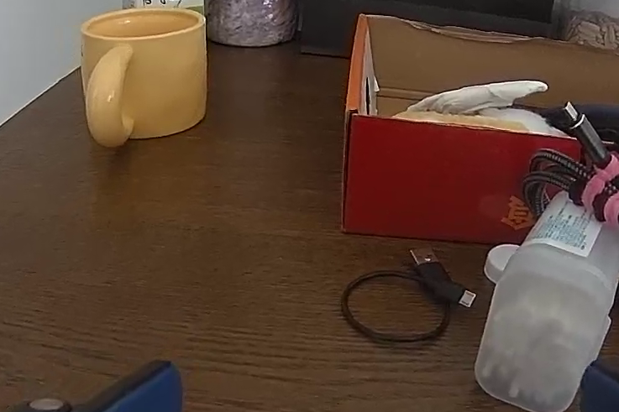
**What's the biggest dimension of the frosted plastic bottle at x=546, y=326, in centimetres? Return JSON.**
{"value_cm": 8.4}

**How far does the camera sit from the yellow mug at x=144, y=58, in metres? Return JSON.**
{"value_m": 0.398}

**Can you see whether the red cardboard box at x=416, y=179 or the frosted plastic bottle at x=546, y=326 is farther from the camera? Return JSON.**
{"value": "red cardboard box"}

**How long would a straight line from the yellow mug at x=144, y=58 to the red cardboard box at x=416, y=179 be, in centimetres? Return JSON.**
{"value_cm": 21.2}

